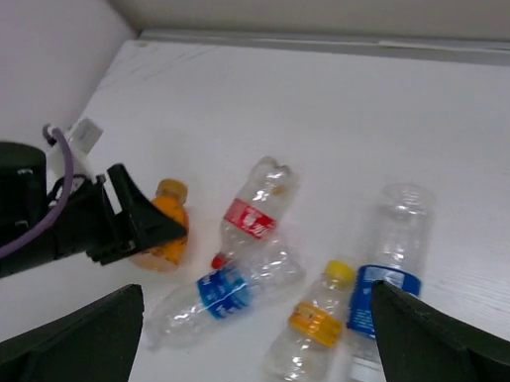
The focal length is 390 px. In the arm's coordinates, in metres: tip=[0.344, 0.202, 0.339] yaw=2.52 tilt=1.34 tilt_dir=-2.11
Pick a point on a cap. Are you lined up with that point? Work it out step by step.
Cap: at (363, 371)
Where the gripper would land if lowered vertically: (365, 372)
Offset right in the image ≈ -0.001 m
Offset up in the image ≈ 0.002 m
Image right, in the arm's axes = (cos(yaw), sin(yaw)) = (cos(2.52), sin(2.52)) = (-0.813, 0.582)
Image up, in the arm's axes = (-sin(yaw), cos(yaw)) = (-0.582, -0.813)
Move = offset right × image right + offset up × image up = -0.001 × (-0.813, 0.582) + 0.002 × (-0.582, -0.813) = (0.000, -0.002) m
Goal = tip + move = (0.344, 0.202) + (0.000, -0.002) = (0.344, 0.200) m
Distance to move = √(0.000² + (-0.002)²) = 0.002 m
Lined up (within 0.02 m)? 0.002 < 0.02, so yes
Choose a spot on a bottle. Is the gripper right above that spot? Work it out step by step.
Bottle: at (262, 200)
Where the gripper would land if lowered vertically: (365, 372)
Offset right in the image ≈ -0.098 m
Offset up in the image ≈ 0.205 m
Image right, in the arm's axes = (cos(yaw), sin(yaw)) = (cos(2.52), sin(2.52)) = (-0.813, 0.582)
Image up, in the arm's axes = (-sin(yaw), cos(yaw)) = (-0.582, -0.813)
Move = offset right × image right + offset up × image up = -0.098 × (-0.813, 0.582) + 0.205 × (-0.582, -0.813) = (-0.040, -0.224) m
Goal = tip + move = (0.344, 0.202) + (-0.040, -0.224) = (0.304, -0.022) m
Distance to move = √((-0.040)² + (-0.224)²) = 0.228 m
Lined up (within 0.02 m)? 0.228 ≥ 0.02, so no
